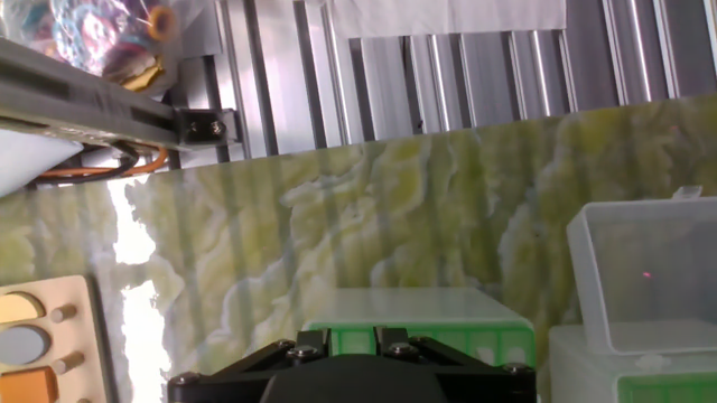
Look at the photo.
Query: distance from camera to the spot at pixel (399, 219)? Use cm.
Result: 40.4 cm.
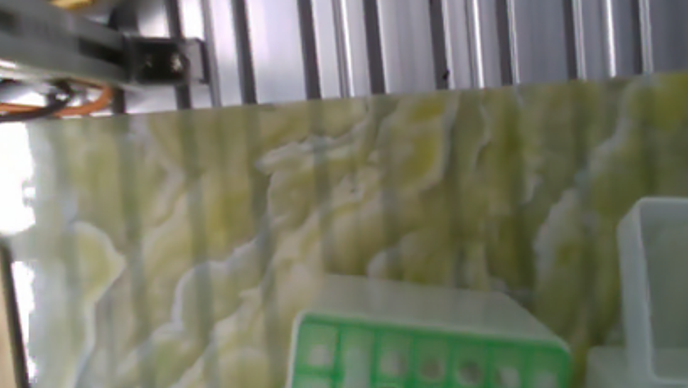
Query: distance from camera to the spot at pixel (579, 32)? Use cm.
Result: 45.8 cm.
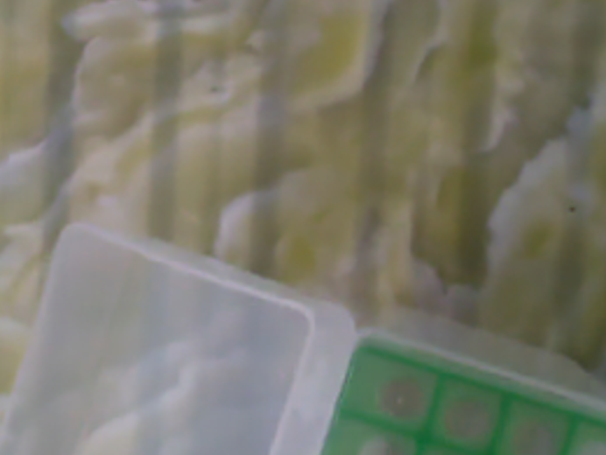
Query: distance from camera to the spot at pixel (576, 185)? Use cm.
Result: 39.8 cm.
